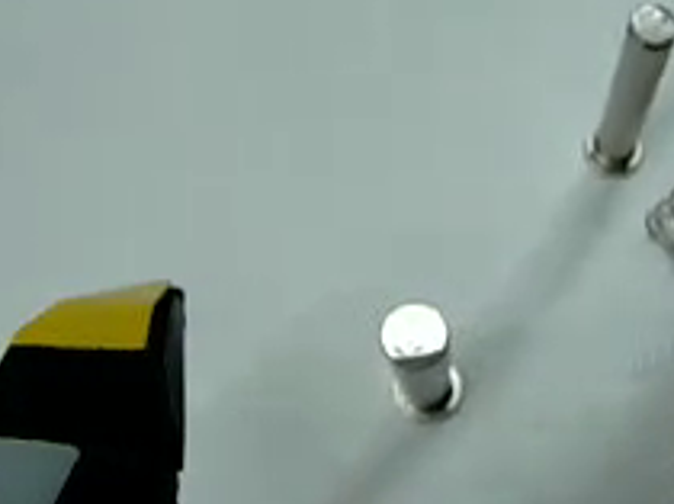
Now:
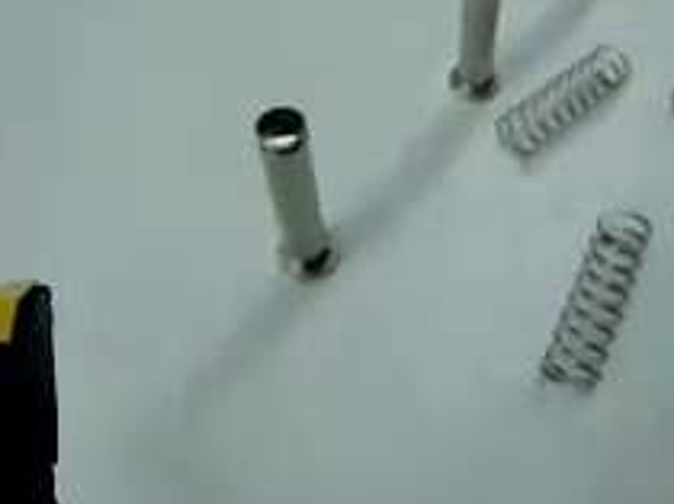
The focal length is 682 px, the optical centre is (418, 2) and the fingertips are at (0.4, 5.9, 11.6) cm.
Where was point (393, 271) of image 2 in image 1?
[530, 407]
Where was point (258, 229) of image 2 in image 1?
[374, 355]
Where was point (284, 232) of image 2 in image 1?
[403, 377]
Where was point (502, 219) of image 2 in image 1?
[654, 336]
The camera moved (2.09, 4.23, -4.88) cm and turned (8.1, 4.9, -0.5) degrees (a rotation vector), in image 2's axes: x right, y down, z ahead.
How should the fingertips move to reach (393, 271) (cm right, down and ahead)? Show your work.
Match in image 1: (530, 407)
Lens distortion: too large to triangulate
Estimated depth ≈ 17.7 cm
Right of the camera ≈ -0.7 cm
Down from the camera ≈ 7.4 cm
From the fingertips = (right, down, depth) − fingertips = (-0.7, 7.4, 17.7) − (0.4, 5.9, 11.6) = (-1.1, 1.5, 6.1) cm
Would closing now pinch that exact spot? no
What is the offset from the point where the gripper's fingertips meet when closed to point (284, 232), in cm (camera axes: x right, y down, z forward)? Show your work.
Match in image 1: (403, 377)
Lens distortion: too large to triangulate
Estimated depth ≈ 16.4 cm
Right of the camera ≈ -3.4 cm
Down from the camera ≈ 5.9 cm
From the fingertips = (right, down, depth) − fingertips = (-3.4, 5.9, 16.4) − (0.4, 5.9, 11.6) = (-3.8, 0.0, 4.8) cm
Would closing now pinch that exact spot? no
